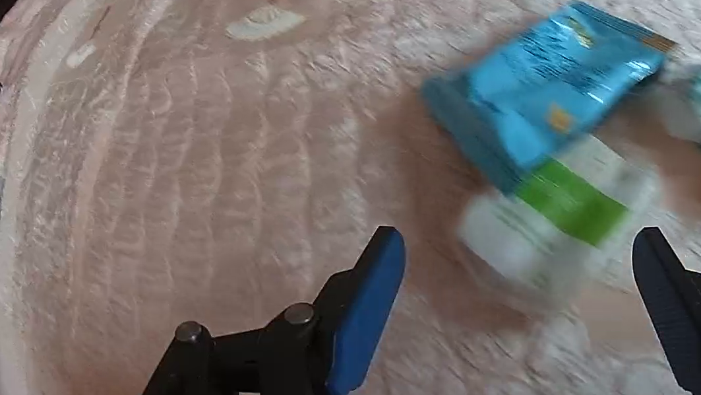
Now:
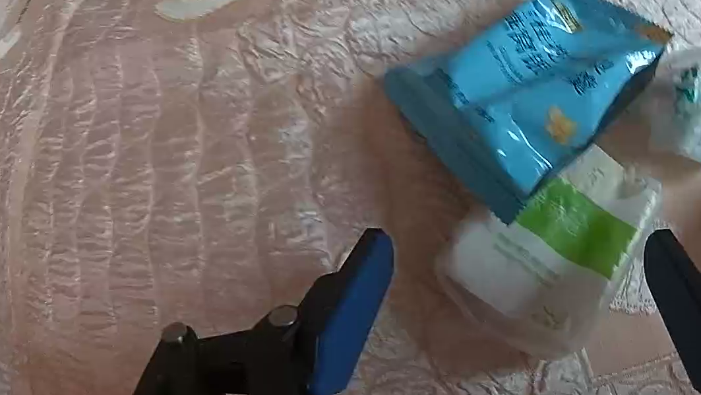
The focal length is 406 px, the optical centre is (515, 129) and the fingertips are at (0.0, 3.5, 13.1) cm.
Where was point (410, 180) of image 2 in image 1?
[437, 168]
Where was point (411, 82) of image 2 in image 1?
[441, 89]
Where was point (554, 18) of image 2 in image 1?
[568, 34]
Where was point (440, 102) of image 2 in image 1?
[463, 102]
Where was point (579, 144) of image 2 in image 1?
[574, 133]
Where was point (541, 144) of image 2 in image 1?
[542, 133]
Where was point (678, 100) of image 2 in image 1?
[683, 102]
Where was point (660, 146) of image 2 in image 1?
[664, 143]
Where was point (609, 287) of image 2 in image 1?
[603, 260]
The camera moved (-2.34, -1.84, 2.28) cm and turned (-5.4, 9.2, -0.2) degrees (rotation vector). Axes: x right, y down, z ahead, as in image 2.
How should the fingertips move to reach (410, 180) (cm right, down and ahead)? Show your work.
In image 1: (437, 168)
Lens distortion: small
Corrected for the turn = (437, 168) rotated by (5.4, -9.2, 0.2) degrees = (367, 130)
Disparity in y = 130 - 180 = -50 px
Pixels from centre = 130 - 129 = 1 px
Depth = (focal length × move down - pixels from centre × move ahead) / disparity = (406 × (-1.84) - 1 × 2.28) / (-50) = (-747.04 - 2.28) / (-50) = -749.32 / (-50) = 15.0 cm
Right of the camera ≈ -4.0 cm
Down from the camera ≈ 2.0 cm
Offset = (right, down, depth) - fingertips = (-4.0, 2.0, 15.0) - (0.0, 3.5, 13.1) = (-4.0, -1.5, 1.9) cm
Would the fingertips close on that exact spot? no
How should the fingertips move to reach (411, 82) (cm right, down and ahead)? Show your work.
In image 1: (441, 89)
Lens distortion: small
Corrected for the turn = (441, 89) rotated by (5.4, -9.2, 0.2) degrees = (370, 47)
Disparity in x = 370 - 411 = -41 px
Pixels from centre = 370 - 515 = -145 px
Depth = (focal length × move right - pixels from centre × move ahead) / disparity = (406 × (-2.34) - (-145) × 2.28) / (-41) = (-950.04 - (-330.6)) / (-41) = -619.44 / (-41) = 15.1 cm
Right of the camera = (x - centre x) × depth / focal length = (411 - 515) × 15.1 / 406 = -3.9 cm
Down from the camera = (y - centre y) × depth / focal length = (82 - 129) × 15.1 / 406 = -1.7 cm
Offset = (right, down, depth) - fingertips = (-3.9, -1.7, 15.1) - (0.0, 3.5, 13.1) = (-3.9, -5.2, 2.0) cm
Would the fingertips close on that exact spot? no
